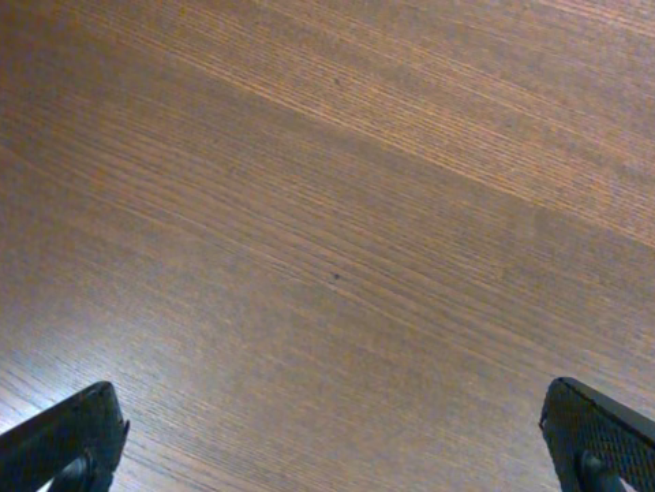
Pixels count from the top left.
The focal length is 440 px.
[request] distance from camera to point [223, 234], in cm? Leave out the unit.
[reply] 30.5
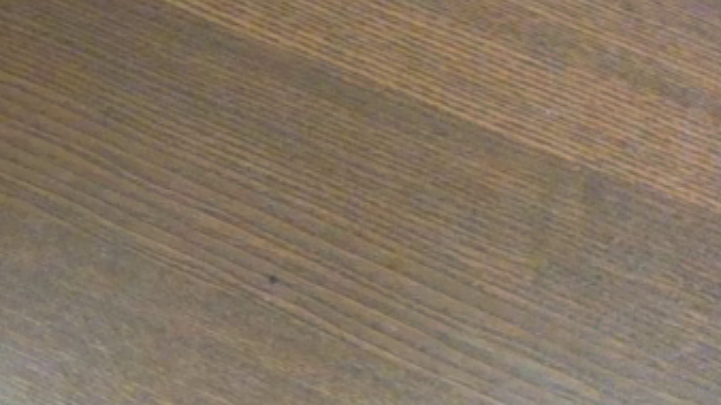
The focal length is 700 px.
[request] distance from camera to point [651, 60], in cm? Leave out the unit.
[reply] 30.0
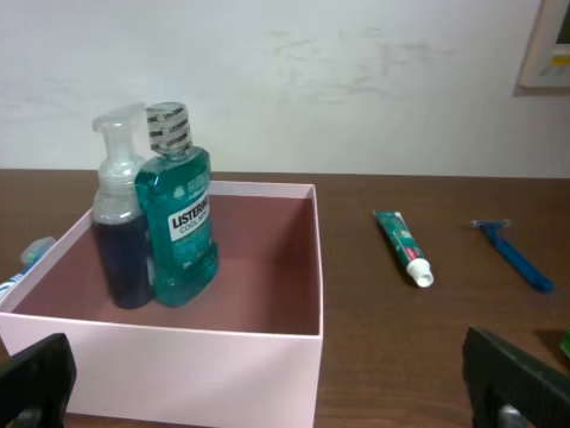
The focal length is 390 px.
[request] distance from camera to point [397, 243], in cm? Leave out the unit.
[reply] 42.8
